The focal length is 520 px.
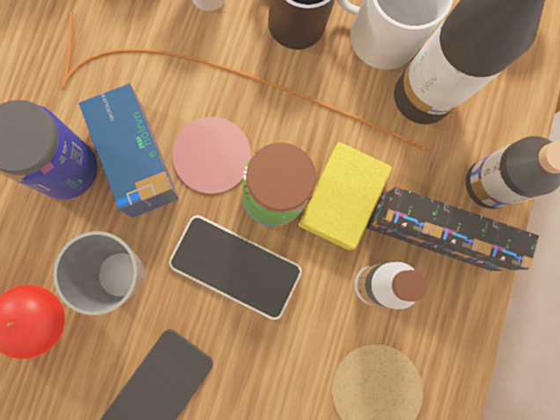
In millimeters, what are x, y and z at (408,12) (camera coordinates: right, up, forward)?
(163, 252, 678)

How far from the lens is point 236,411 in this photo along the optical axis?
0.598 m

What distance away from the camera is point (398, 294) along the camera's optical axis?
495 mm

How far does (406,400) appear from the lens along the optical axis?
611 millimetres

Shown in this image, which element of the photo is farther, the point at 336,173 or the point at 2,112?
the point at 336,173

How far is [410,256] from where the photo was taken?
2.097ft

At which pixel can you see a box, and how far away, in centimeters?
(128, 151), 55.7 centimeters

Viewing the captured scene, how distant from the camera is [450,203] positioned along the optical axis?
25.68 inches

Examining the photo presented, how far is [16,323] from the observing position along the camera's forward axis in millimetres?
521

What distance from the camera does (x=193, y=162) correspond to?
24.81 inches

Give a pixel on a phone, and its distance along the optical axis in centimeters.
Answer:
(235, 267), 61.2 centimeters

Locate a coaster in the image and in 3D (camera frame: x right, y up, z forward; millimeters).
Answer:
[377,385], at (112, -203, 611)

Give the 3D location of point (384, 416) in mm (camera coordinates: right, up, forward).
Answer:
(119, -237, 606)

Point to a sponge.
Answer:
(345, 197)

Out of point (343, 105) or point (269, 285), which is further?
point (343, 105)

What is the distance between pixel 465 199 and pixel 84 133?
1.560 feet

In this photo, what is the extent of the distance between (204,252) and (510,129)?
0.411m

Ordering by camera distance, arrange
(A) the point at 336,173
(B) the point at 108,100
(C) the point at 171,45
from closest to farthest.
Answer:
(B) the point at 108,100
(A) the point at 336,173
(C) the point at 171,45

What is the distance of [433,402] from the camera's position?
0.617 m

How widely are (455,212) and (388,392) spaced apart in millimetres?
222

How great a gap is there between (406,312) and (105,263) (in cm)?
36.1
